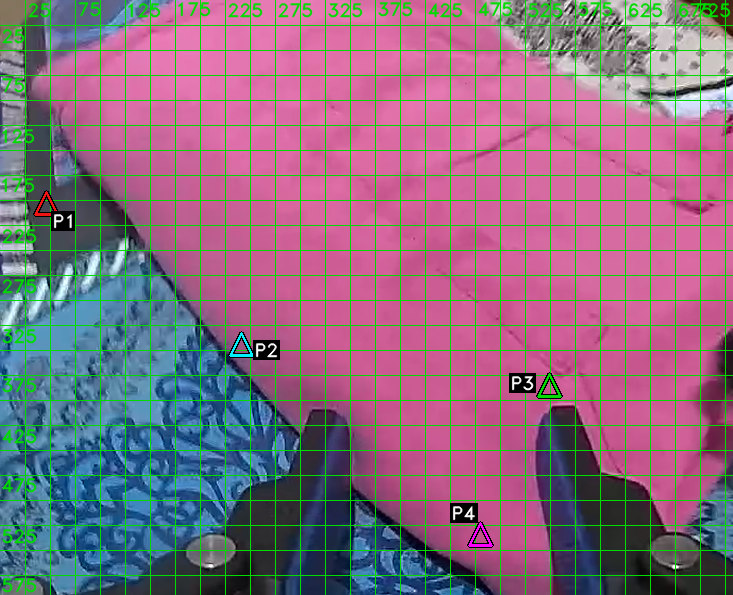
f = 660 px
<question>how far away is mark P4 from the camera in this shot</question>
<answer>Around 11.4 cm</answer>
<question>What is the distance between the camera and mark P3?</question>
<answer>Around 12.8 cm</answer>
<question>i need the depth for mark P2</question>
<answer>Around 15.0 cm</answer>
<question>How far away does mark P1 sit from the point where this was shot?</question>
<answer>Around 22.0 cm</answer>
